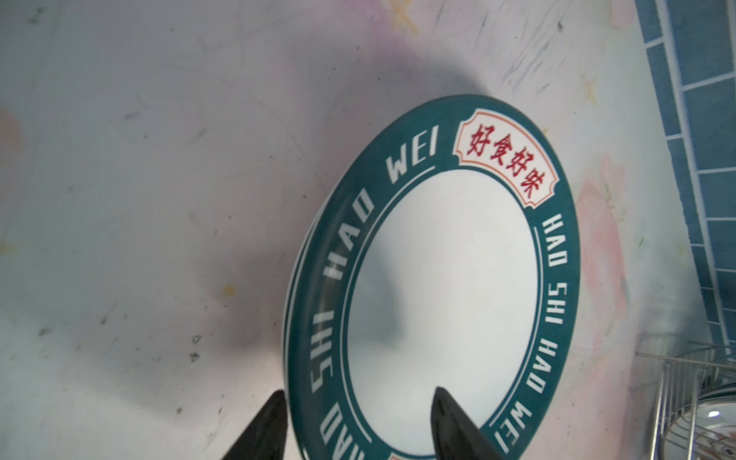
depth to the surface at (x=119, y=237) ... 0.087 metres.
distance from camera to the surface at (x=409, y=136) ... 0.097 metres.
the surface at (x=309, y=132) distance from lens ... 0.113 metres.
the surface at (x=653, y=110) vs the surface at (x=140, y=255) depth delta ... 0.193 metres.
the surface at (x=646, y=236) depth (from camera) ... 0.304 metres.
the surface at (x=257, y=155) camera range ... 0.104 metres.
